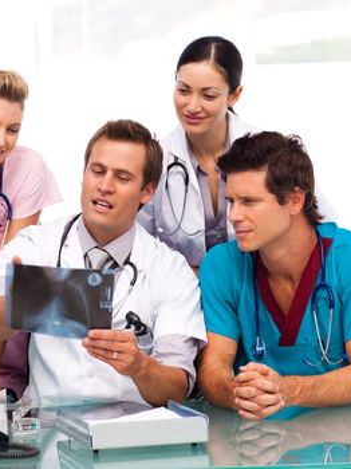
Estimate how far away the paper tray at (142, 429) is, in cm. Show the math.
Edges: (59, 428), (208, 418)
Physical span ≈ 32.1 cm
Span in pixels = √((208 - 59)² + (428 - 418)²) = 149 px
Focal length ≈ 1300 px
Distance = focal length · physical span / span in pixels = 1300 · 32.1 / 149 = 280.1 cm
